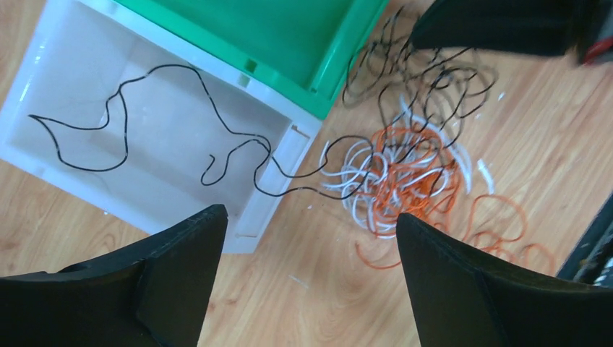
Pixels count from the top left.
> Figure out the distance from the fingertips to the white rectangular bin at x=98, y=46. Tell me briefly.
approx 202 mm
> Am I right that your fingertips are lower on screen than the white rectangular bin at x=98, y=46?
yes
